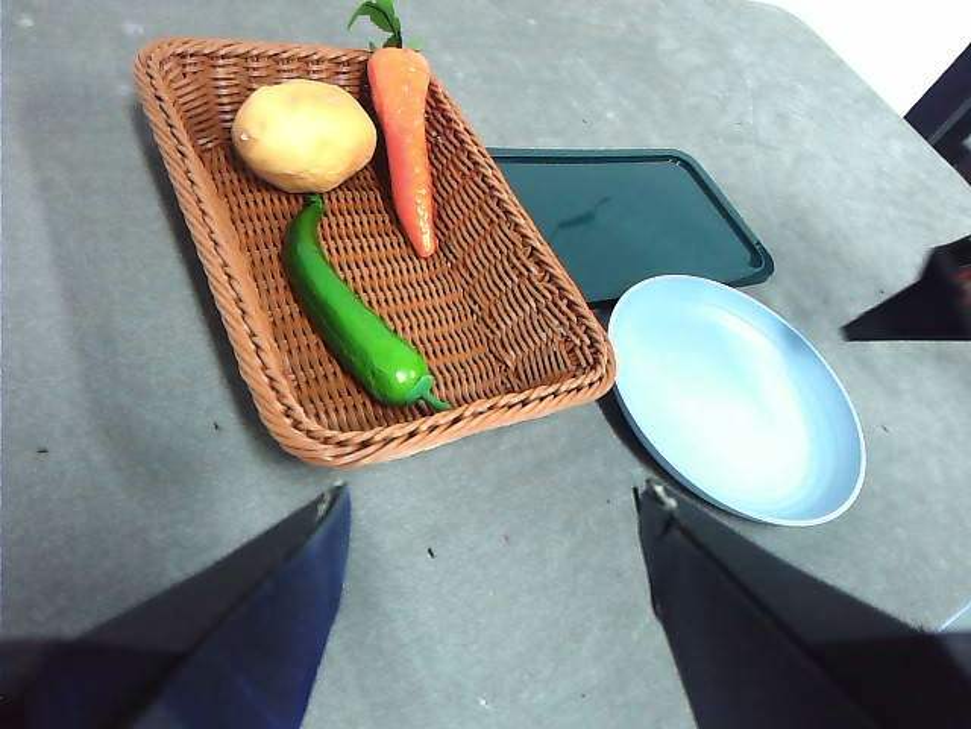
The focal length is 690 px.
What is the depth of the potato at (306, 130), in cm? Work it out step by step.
True size ≈ 7.5 cm
Endpoints: (259, 178), (345, 92)
Size in the image = √((345 − 259)² + (178 − 92)²) = 122 px
Depth = focal length × true size / size in the image = 690 × 7.5 / 122 = 42.4 cm
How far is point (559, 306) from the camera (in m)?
0.396
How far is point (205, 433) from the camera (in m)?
0.334
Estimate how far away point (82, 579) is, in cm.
28.0
